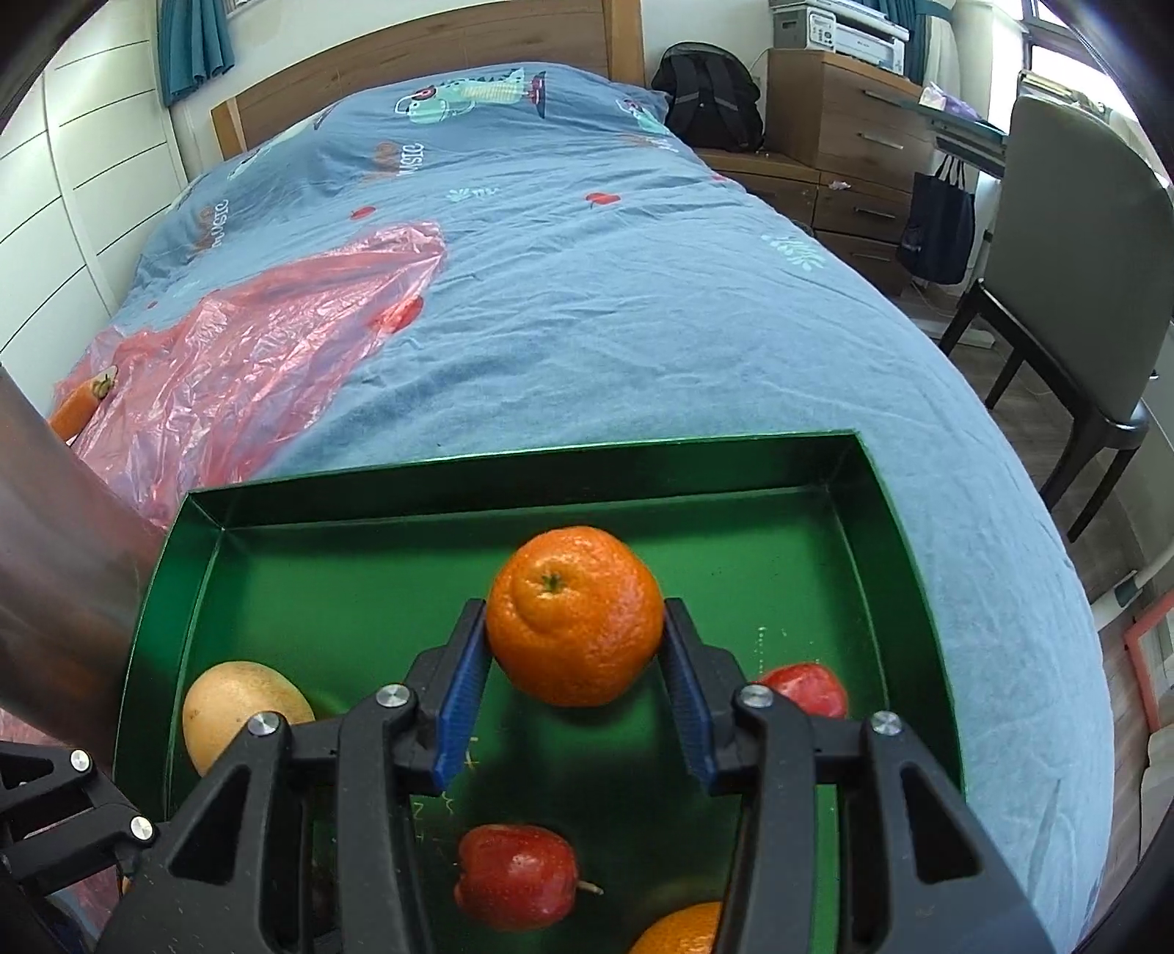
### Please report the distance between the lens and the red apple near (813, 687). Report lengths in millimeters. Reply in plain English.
The estimated depth of the red apple near (813, 687) from the camera is 98 millimeters.

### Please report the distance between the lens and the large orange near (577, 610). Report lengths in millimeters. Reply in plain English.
The estimated depth of the large orange near (577, 610) from the camera is 94 millimeters.

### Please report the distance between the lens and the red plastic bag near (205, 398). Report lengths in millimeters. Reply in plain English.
The estimated depth of the red plastic bag near (205, 398) from the camera is 242 millimeters.

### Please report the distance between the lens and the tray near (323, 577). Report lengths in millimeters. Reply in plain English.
The estimated depth of the tray near (323, 577) from the camera is 164 millimeters.

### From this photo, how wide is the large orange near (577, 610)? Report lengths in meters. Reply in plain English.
The breadth of the large orange near (577, 610) is about 0.041 meters.

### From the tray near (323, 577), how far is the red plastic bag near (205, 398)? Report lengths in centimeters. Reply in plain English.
In the real scene, the tray near (323, 577) and the red plastic bag near (205, 398) are separated by 20.8 centimeters, point to point.

